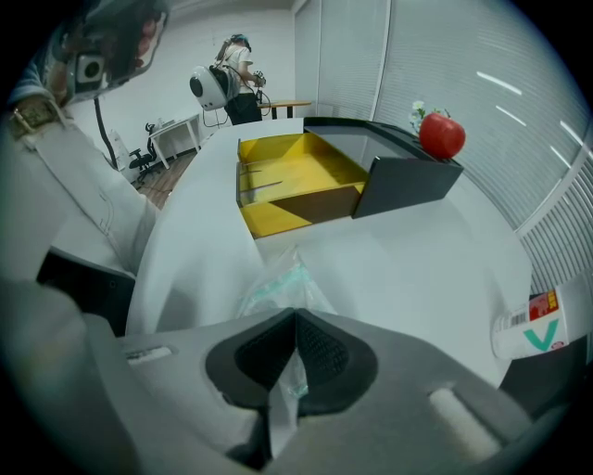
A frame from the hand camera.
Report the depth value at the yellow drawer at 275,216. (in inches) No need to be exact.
5 in

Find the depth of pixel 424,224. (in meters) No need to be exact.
0.17 m

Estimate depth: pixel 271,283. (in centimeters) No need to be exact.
13 cm

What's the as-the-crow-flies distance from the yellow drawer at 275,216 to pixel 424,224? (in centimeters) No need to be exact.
22 cm

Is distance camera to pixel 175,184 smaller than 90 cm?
no

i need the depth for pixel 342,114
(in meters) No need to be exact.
1.12 m

